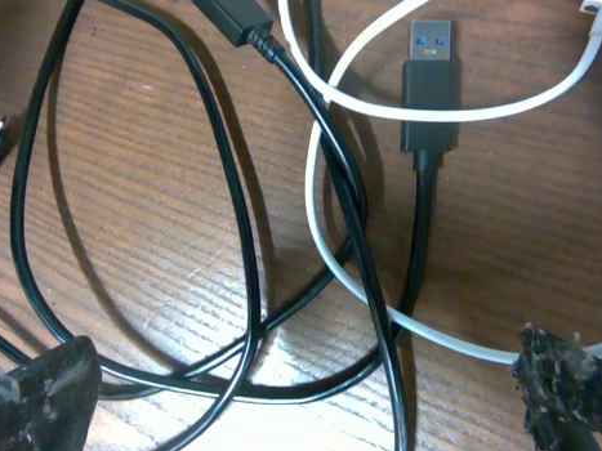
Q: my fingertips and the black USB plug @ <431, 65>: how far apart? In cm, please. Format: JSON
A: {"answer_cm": 9.9}
